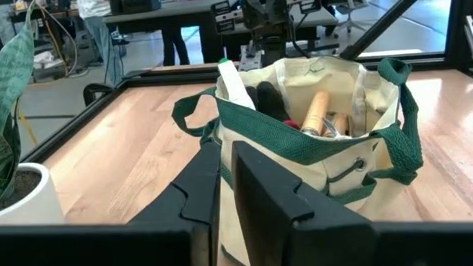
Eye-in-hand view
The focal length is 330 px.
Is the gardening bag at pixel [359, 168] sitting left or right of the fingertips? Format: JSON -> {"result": "right"}
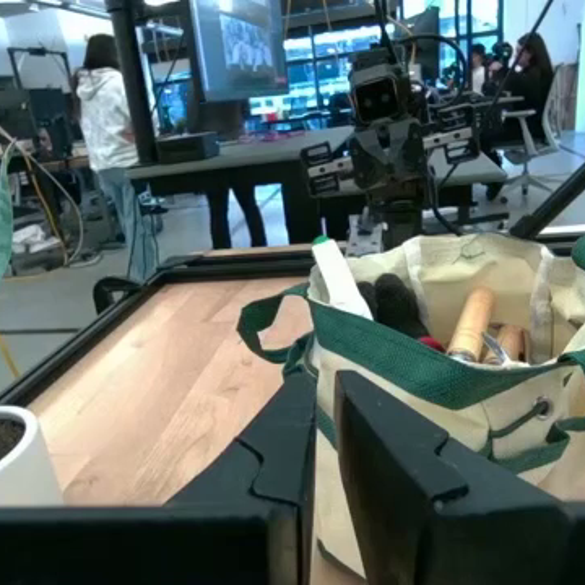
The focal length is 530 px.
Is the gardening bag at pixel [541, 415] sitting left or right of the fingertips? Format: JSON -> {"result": "right"}
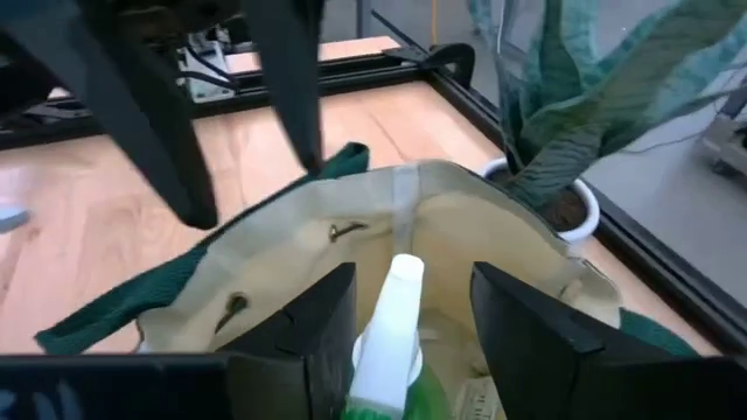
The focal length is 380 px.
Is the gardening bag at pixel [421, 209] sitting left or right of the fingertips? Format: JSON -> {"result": "right"}
